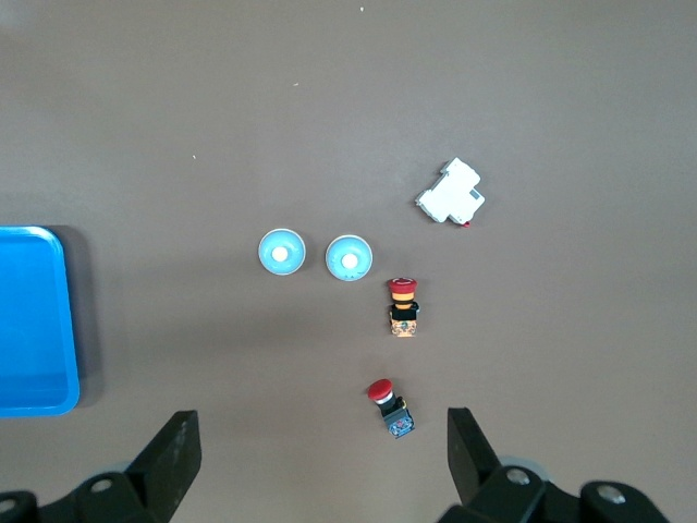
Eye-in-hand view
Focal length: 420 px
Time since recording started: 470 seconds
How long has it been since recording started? It has been 470 seconds since recording started.
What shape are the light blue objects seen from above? They look round.
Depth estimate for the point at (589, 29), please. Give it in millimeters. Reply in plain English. From the lens, the point at (589, 29) is about 551 mm away.
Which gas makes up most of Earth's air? Nitrogen makes up most of Earth's air.
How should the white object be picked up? Gently, gripping its opposite sides.
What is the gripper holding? The gripper isn't holding anything.
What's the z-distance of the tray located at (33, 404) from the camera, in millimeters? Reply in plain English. The range from the camera to the tray located at (33, 404) is 585 mm.
